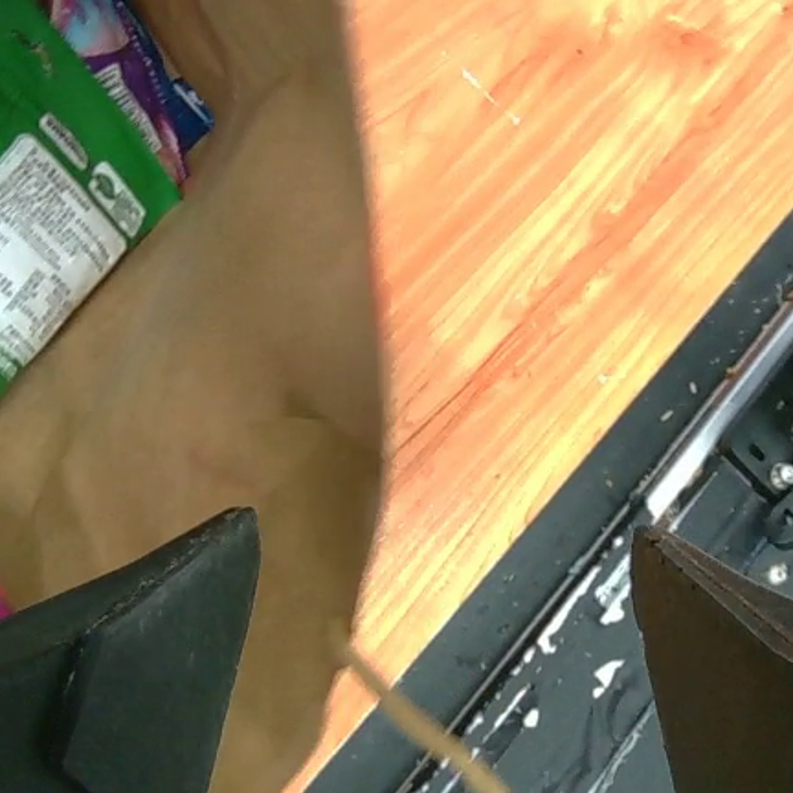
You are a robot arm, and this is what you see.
Prompt: Would you agree or disagree with calling it a mistake to say the green packet at x=4, y=182 is left of the gripper from the camera's view?
Response: Disagree.

Prompt: If a printed copy of the photo were rotated by 180 degrees once, where would the green packet at x=4, y=182 be, right or left?
Response: Right.

